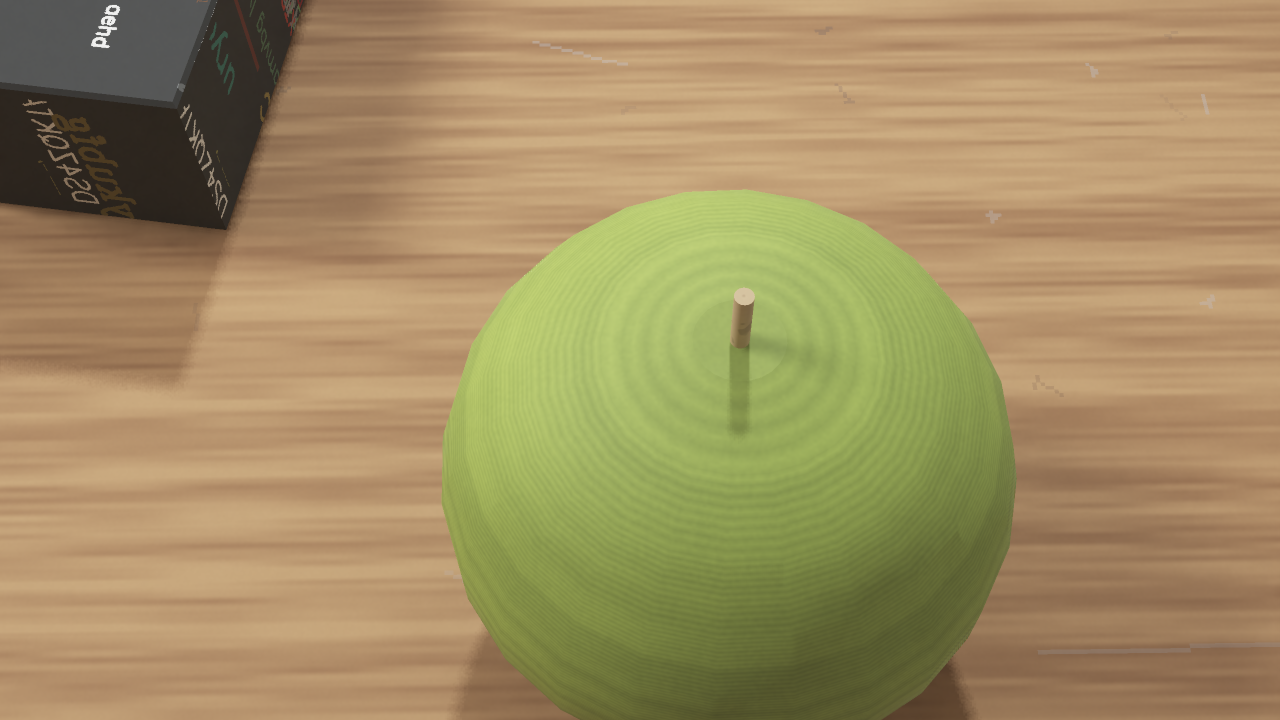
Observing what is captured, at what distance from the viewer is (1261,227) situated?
11.62 inches

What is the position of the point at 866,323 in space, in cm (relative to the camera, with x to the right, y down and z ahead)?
(2.9, -0.5, 19.8)

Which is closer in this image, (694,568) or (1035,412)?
(694,568)

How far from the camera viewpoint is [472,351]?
8.61 inches

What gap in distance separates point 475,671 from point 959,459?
0.310 ft

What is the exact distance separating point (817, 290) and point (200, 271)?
5.51 inches

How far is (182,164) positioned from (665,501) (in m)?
0.134

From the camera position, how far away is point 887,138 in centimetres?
30.6

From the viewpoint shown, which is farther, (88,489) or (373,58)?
(373,58)

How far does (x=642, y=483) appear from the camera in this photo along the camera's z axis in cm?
18.9

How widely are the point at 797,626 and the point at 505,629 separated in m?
0.042

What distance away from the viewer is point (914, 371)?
197mm

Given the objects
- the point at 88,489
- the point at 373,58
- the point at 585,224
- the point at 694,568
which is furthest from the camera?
the point at 373,58

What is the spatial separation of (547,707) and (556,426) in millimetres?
72

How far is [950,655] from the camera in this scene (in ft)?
0.703

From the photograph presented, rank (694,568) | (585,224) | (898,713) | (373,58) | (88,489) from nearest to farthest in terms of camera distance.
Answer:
(694,568), (898,713), (88,489), (585,224), (373,58)

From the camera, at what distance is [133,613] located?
0.257 meters

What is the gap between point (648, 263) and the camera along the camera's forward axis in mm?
203

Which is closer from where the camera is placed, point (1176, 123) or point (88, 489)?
point (88, 489)

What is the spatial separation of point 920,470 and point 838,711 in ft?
0.113

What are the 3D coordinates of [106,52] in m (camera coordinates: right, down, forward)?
(-0.093, -0.054, 0.269)

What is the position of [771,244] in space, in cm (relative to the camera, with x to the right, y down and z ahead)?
(1.7, -1.5, 20.4)

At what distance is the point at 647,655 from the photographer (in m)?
0.193
